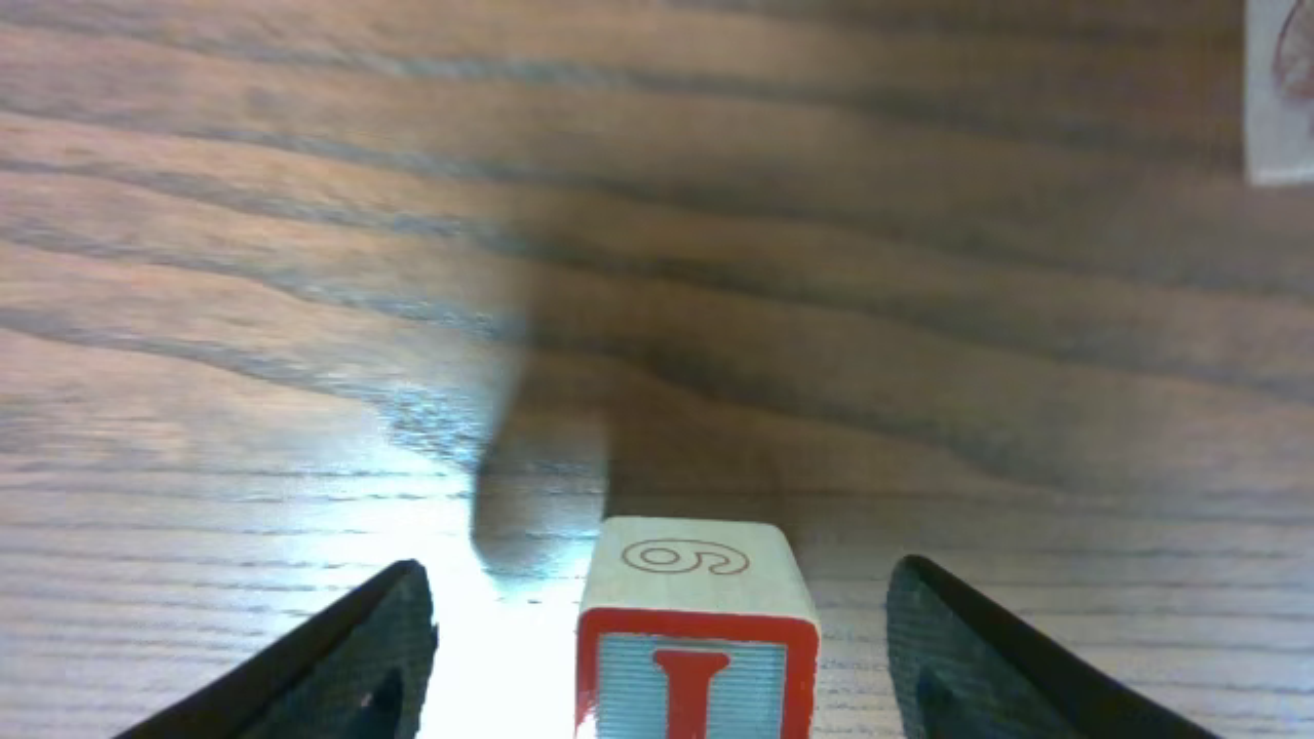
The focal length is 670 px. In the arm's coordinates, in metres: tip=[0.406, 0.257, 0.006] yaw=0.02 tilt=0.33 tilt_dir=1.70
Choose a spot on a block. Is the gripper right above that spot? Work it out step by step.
Block: pixel (701, 633)
Where the gripper would land: (649, 610)
Error right in the picture ~ 0.007 m
Error up in the picture ~ 0.005 m (as if seen from straight overhead; perspective puts the point's pixel below the landing spot)
Picture right, in the arm's axes = (cos(yaw), sin(yaw)) = (cos(0.02), sin(0.02)) = (1.000, 0.020)
Picture up, in the arm's axes = (-sin(yaw), cos(yaw)) = (-0.020, 1.000)
Move = error right * picture right + error up * picture up = 0.007 * (1.000, 0.020) + 0.005 * (-0.020, 1.000) = (0.007, 0.005) m
Goal = tip + move = (0.406, 0.257) + (0.007, 0.005) = (0.413, 0.262) m
Length of the move = sqrt(0.007**2 + 0.005**2) = 0.009 m
Lined up (within 0.02 m)? 0.009 < 0.02, so yes
